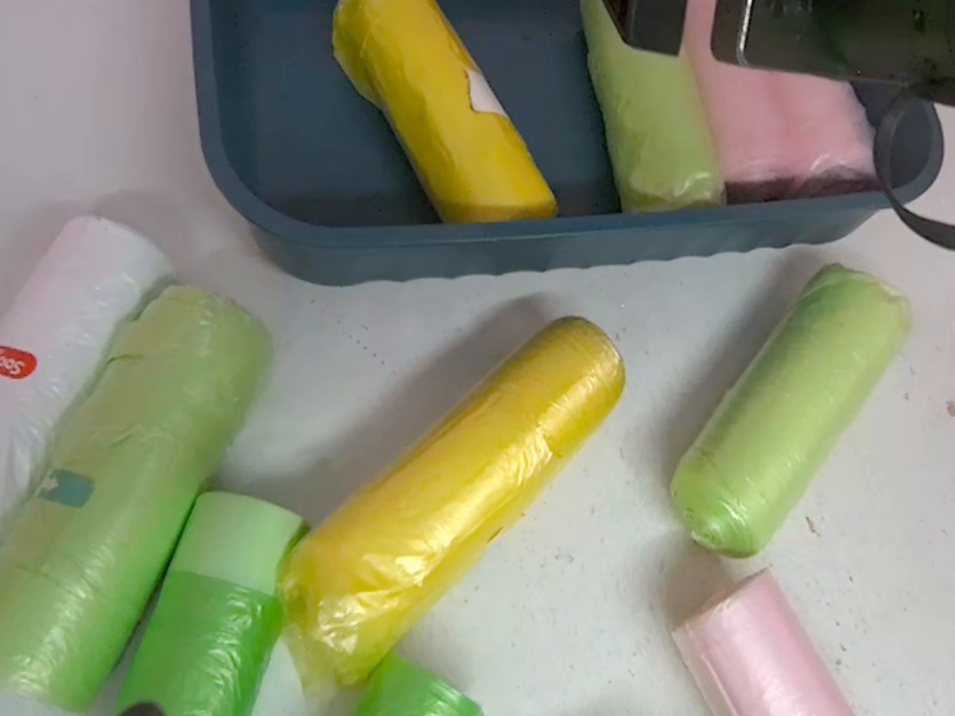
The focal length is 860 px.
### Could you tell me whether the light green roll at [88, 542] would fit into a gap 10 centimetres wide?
yes

